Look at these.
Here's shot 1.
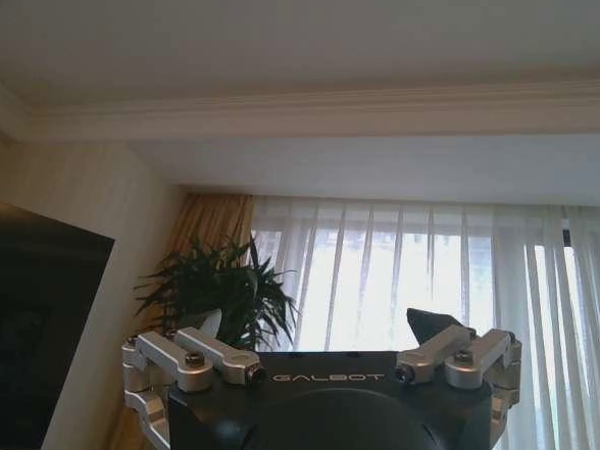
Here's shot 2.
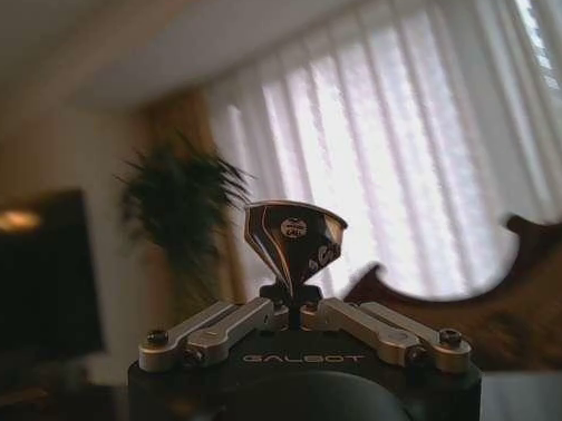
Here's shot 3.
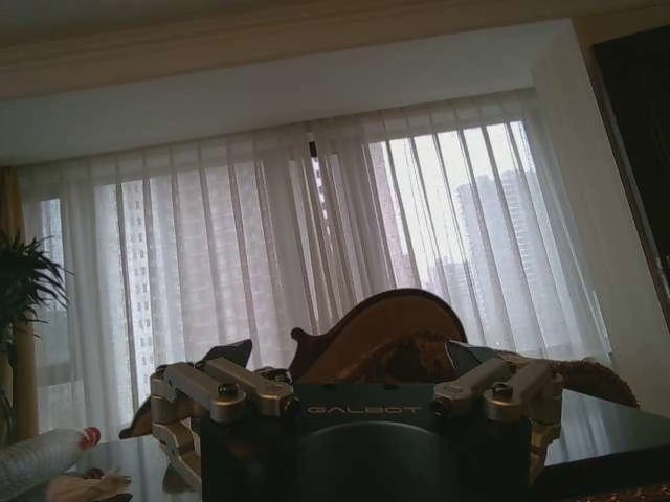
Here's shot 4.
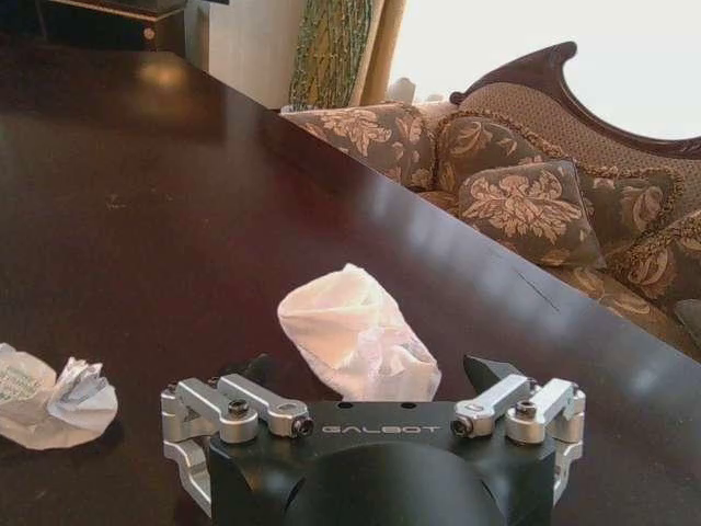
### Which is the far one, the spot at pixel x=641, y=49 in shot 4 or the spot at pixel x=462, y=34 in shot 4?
the spot at pixel x=462, y=34 in shot 4

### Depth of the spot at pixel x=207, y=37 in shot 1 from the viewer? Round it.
1.7m

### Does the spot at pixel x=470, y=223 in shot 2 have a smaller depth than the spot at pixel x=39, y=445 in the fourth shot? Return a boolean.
false

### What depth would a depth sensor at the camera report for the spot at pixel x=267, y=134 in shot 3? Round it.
2.8m

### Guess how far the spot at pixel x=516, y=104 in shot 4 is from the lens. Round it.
1.4m

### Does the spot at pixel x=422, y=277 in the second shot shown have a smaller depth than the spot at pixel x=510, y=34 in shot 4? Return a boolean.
false

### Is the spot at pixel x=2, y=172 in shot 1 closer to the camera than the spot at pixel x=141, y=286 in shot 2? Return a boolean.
true

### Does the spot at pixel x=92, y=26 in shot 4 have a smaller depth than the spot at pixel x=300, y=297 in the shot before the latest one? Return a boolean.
true

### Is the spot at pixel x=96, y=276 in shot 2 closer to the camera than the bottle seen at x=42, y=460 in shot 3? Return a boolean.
false

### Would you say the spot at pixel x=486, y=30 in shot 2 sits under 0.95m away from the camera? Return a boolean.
false

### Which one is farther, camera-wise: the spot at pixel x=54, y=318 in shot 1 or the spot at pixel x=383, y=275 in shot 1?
the spot at pixel x=383, y=275 in shot 1

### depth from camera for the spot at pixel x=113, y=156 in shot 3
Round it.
2.7m

